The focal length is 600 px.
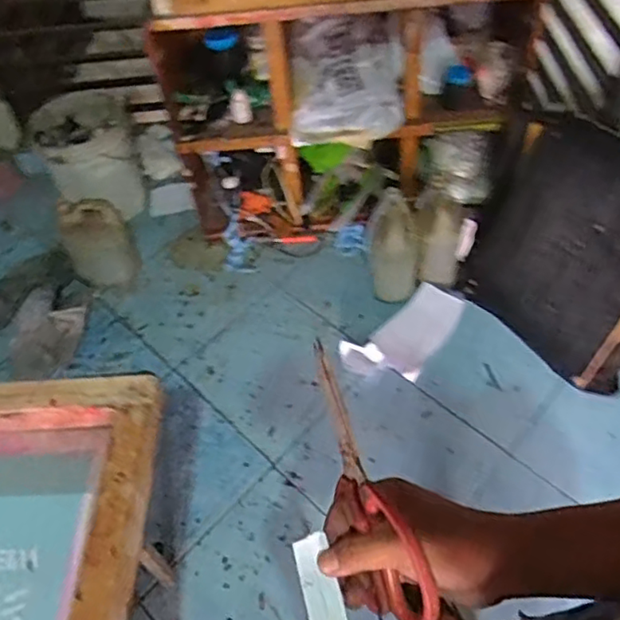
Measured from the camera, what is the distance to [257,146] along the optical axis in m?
1.743

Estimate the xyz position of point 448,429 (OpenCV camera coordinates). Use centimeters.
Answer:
(33.6, 28.7, 150.5)

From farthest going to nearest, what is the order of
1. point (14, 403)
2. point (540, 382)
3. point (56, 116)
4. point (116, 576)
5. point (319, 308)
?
point (56, 116), point (319, 308), point (540, 382), point (14, 403), point (116, 576)

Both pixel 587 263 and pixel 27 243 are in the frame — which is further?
pixel 27 243

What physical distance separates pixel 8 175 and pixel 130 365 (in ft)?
3.268

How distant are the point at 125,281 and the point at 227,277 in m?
0.303

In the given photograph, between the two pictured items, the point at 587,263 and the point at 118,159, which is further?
the point at 118,159

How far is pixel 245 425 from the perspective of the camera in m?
1.558

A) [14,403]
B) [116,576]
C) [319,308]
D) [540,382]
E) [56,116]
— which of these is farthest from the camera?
[56,116]

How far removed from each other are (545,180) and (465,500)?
0.746m

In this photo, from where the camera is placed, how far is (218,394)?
1610 millimetres

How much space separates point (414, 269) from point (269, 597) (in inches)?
33.79

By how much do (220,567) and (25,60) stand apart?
181.8 cm

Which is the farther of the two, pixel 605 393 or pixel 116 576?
pixel 605 393

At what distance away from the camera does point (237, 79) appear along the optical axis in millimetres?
1707

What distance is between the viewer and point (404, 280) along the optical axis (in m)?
1.665

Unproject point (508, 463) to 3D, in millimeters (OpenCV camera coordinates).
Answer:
(465, 355, 1459)

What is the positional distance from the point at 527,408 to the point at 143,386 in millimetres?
1089

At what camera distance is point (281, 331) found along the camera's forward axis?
1734mm

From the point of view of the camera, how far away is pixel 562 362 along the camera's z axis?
1563 mm

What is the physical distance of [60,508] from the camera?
2.304ft

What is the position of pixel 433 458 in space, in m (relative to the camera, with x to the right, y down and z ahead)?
(0.292, 0.347, 1.470)

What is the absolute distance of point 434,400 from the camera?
154.5cm
